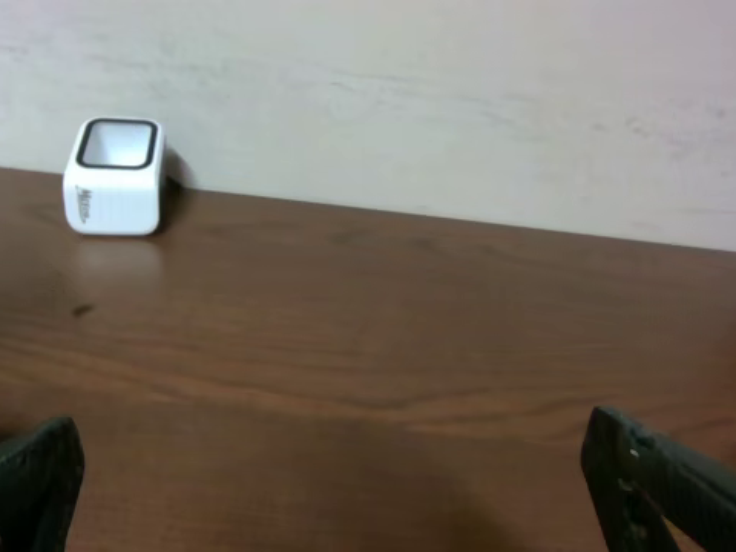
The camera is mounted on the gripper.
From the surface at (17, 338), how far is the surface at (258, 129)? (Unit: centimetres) It comes to 32.5 cm.
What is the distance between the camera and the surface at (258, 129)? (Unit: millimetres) It's 546 mm away.
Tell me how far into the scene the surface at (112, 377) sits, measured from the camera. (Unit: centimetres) Maybe 31.6 cm.
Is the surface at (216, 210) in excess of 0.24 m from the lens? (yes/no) Yes
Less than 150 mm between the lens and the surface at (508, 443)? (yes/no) No
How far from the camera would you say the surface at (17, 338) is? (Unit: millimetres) Looks like 332 mm.
